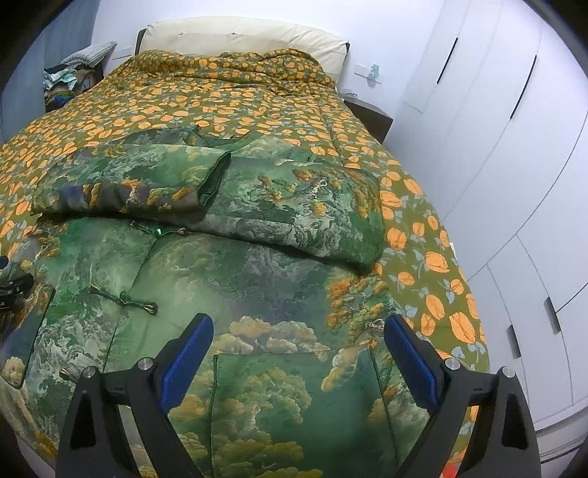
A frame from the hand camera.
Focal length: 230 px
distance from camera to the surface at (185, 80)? approximately 82.7 centimeters
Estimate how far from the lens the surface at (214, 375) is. approximately 15.2 centimeters
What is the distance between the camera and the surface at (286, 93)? approximately 93.9 centimeters
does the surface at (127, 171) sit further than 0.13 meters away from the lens yes
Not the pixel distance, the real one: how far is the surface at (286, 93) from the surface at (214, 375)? approximately 120.4 centimeters
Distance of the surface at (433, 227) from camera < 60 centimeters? yes
